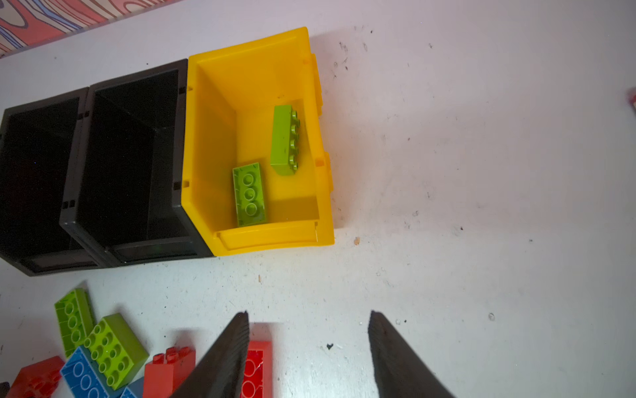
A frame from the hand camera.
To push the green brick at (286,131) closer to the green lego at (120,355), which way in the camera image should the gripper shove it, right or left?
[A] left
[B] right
[A] left
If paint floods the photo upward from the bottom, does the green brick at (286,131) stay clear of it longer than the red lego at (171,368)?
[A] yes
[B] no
[A] yes
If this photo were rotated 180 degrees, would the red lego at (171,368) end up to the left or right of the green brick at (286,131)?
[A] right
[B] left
[A] right
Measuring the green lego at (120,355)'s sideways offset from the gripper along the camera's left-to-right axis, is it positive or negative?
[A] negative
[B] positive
[A] negative
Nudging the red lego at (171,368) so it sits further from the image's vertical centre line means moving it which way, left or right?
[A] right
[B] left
[B] left
